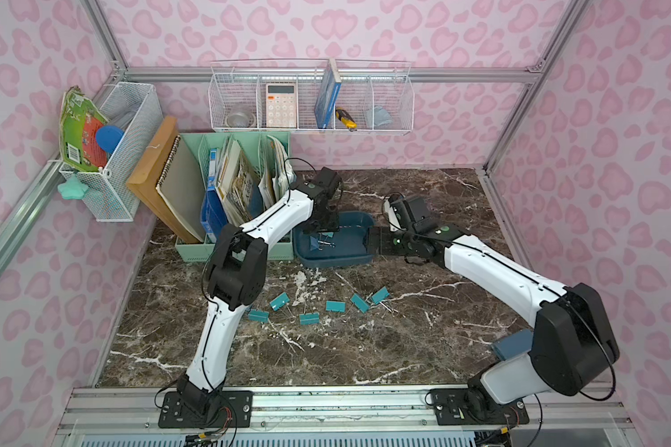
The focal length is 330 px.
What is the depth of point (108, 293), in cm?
92.5
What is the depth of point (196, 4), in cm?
85.0
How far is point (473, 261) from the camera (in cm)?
55.5
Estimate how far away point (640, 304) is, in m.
0.714
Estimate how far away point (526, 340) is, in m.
0.830
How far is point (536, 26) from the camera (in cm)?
88.9
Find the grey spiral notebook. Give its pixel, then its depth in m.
(182, 172), 0.874 m
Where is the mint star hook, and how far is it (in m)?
(71, 188), 0.637 m
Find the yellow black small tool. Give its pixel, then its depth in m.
(344, 116), 0.964 m
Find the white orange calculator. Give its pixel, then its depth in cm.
(282, 111), 95.8 cm
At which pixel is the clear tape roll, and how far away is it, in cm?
(237, 119), 97.8 cm
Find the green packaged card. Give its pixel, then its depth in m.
(80, 120), 0.731 m
